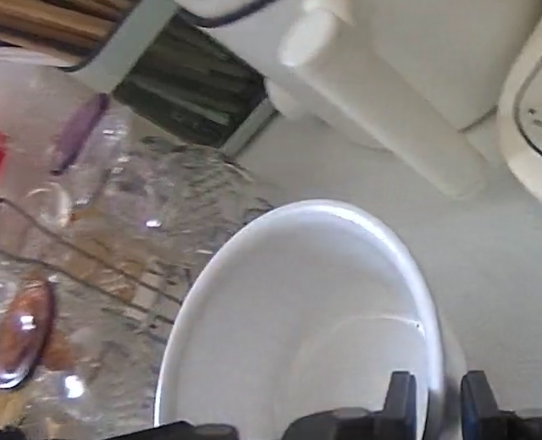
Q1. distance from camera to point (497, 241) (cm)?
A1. Somewhere near 27.3 cm.

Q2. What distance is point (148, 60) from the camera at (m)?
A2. Estimated at 0.420 m.

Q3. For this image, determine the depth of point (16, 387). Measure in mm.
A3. About 276 mm.

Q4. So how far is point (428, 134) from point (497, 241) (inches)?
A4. About 2.6 in.

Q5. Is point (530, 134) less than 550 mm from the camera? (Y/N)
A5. Y

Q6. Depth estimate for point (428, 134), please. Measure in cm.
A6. The camera is 24.5 cm from point (428, 134).

